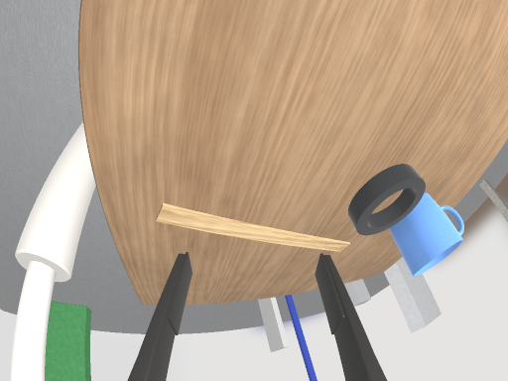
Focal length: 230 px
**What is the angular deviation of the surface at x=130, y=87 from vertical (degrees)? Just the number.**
90

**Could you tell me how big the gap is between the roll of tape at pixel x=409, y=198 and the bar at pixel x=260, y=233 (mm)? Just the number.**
44

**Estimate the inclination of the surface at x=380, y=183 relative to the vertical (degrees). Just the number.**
0

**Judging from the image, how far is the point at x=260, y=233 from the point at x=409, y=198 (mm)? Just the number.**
205

